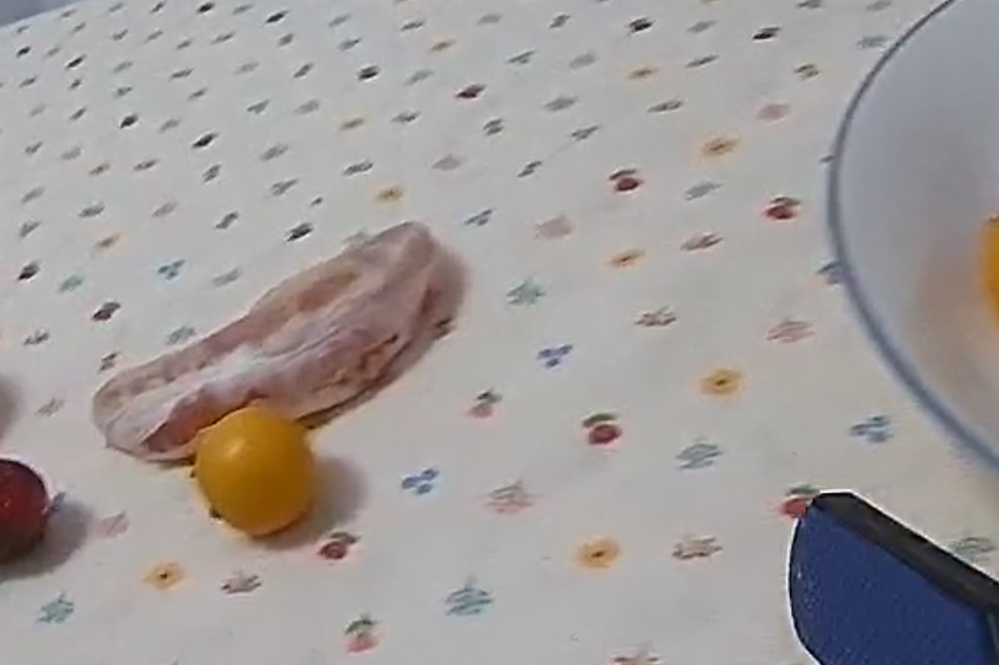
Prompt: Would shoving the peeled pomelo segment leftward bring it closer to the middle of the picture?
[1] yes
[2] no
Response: [2] no

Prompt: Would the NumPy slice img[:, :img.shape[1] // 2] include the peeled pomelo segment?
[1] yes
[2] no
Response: [1] yes

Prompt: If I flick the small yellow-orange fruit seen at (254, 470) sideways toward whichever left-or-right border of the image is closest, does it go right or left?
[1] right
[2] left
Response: [2] left

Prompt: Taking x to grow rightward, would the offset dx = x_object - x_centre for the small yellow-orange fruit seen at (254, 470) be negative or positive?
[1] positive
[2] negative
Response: [2] negative

